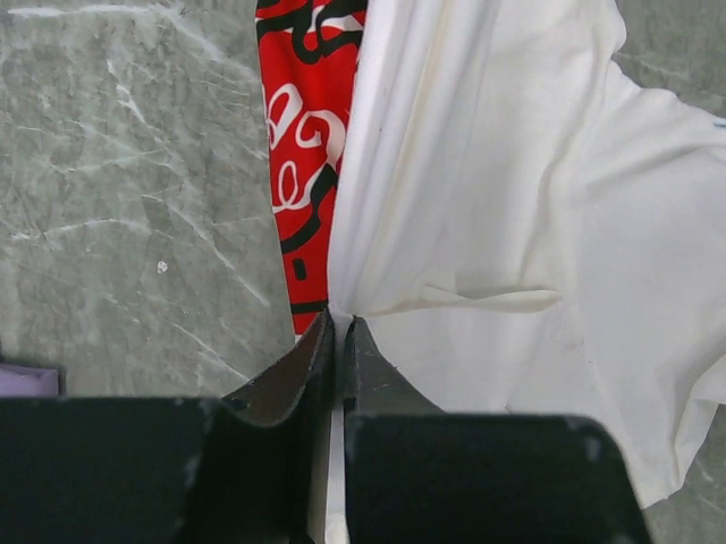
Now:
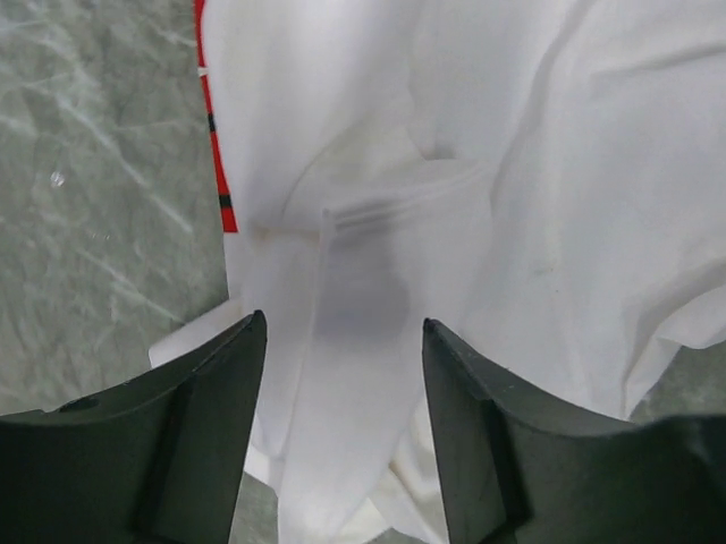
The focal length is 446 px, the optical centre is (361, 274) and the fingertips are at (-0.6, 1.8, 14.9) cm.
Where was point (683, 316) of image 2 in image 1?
[716, 375]
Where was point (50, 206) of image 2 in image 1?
[154, 289]
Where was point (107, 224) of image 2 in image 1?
[199, 302]
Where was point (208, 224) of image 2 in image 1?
[282, 299]
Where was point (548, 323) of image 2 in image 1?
[588, 390]
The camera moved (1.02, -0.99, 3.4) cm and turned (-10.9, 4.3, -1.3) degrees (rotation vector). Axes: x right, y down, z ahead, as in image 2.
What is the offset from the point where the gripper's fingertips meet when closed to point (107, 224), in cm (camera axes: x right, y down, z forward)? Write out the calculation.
Match in image 1: (199, 302)
Lens distortion: small
Corrected for the turn = (199, 302) rotated by (10.9, -4.3, 1.3) degrees = (159, 212)
Disparity in x = 159 − 107 = 52 px
Pixels from centre = 159 − 361 = -202 px
Depth = (focal length × move right − pixels from centre × move ahead) / disparity = (446 × 1.02 − (-202) × 3.4) / 52 = (454.92 − (-686.8)) / 52 = 1141.72 / 52 = 22.0 cm
Right of the camera = (x − centre x) × depth / focal length = (107 − 361) × 22.0 / 446 = -12.5 cm
Down from the camera = (y − centre y) × depth / focal length = (224 − 274) × 22.0 / 446 = -2.5 cm
Offset = (right, down, depth) − fingertips = (-12.5, -2.5, 22.0) − (-0.6, 1.8, 14.9) = (-11.9, -4.3, 7.1) cm
If I closed now, would that point be between the fingertips? no
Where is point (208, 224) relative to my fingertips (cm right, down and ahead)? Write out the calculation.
Match in image 1: (282, 299)
Lens distortion: small
Corrected for the turn = (282, 299) rotated by (10.9, -4.3, 1.3) degrees = (246, 211)
Disparity in x = 246 − 208 = 38 px
Pixels from centre = 246 − 361 = -115 px
Depth = (focal length × move right − pixels from centre × move ahead) / disparity = (446 × 1.02 − (-115) × 3.4) / 38 = (454.92 − (-391)) / 38 = 845.92 / 38 = 22.3 cm
Right of the camera = (x − centre x) × depth / focal length = (208 − 361) × 22.3 / 446 = -7.7 cm
Down from the camera = (y − centre y) × depth / focal length = (224 − 274) × 22.3 / 446 = -2.5 cm
Offset = (right, down, depth) − fingertips = (-7.7, -2.5, 22.3) − (-0.6, 1.8, 14.9) = (-7.1, -4.3, 7.4) cm
If I closed now, would that point be between the fingertips? no
